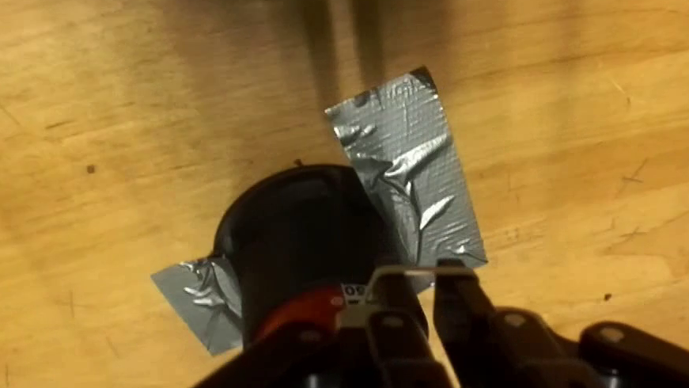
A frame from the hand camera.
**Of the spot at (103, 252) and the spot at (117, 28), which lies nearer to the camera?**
The spot at (117, 28)

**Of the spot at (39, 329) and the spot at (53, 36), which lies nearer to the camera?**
The spot at (53, 36)

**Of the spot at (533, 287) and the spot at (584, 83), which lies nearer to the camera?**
The spot at (584, 83)

